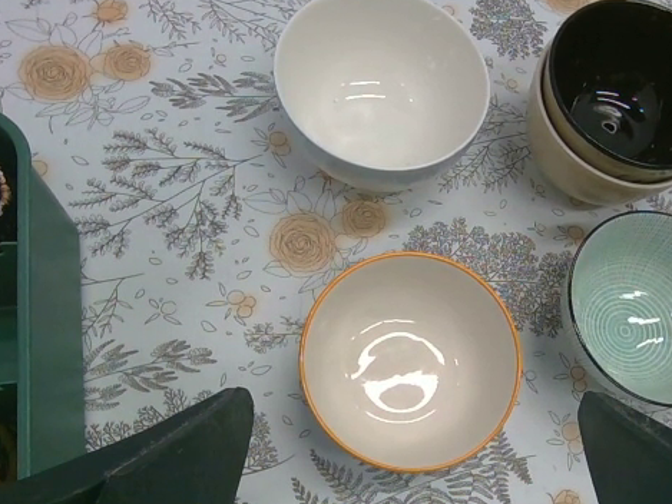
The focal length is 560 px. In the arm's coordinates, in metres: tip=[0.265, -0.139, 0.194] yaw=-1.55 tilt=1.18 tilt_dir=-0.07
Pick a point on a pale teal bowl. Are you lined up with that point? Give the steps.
Pale teal bowl: pixel (655, 305)
Where the gripper would land if lowered straight down: (360, 449)
Offset right in the image ≈ 0.185 m
Offset up in the image ≈ 0.097 m
Image right, in the arm's axes = (cos(yaw), sin(yaw)) = (cos(-1.55), sin(-1.55)) = (0.021, -1.000)
Image up, in the arm's axes = (-sin(yaw), cos(yaw)) = (1.000, 0.021)
Move = offset right × image right + offset up × image up = 0.185 × (0.021, -1.000) + 0.097 × (1.000, 0.021) = (0.101, -0.183) m
Goal = tip + move = (0.265, -0.139) + (0.101, -0.183) = (0.366, -0.322) m
Length of the move = √(0.101² + (-0.183)²) = 0.209 m
Lined up (within 0.02 m)? 0.209 ≥ 0.02, so no
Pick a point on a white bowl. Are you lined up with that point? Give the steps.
White bowl: pixel (410, 344)
Where the gripper would land if lowered straight down: (360, 449)
Offset right in the image ≈ 0.032 m
Offset up in the image ≈ 0.066 m
Image right, in the arm's axes = (cos(yaw), sin(yaw)) = (cos(-1.55), sin(-1.55)) = (0.021, -1.000)
Image up, in the arm's axes = (-sin(yaw), cos(yaw)) = (1.000, 0.021)
Move = offset right × image right + offset up × image up = 0.032 × (0.021, -1.000) + 0.066 × (1.000, 0.021) = (0.067, -0.031) m
Goal = tip + move = (0.265, -0.139) + (0.067, -0.031) = (0.332, -0.170) m
Length of the move = √(0.067² + (-0.031)²) = 0.074 m
Lined up (within 0.02 m)? 0.074 ≥ 0.02, so no
